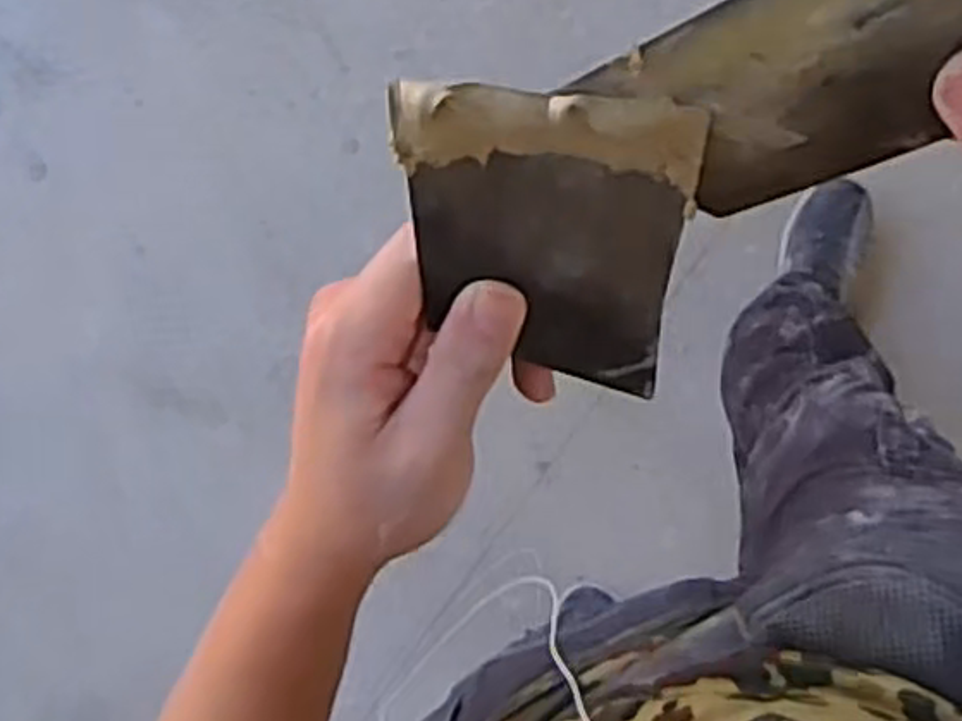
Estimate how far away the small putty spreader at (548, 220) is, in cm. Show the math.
Edge pixels: (388, 124), (709, 124)
Actual span ≈ 9.0 cm
Span in pixels = 709 - 388 = 321 px
Focal length ≈ 1160 px
Distance from the camera = focal length * actual span / span in pixels = 1160 * 9.0 / 321 = 32.5 cm
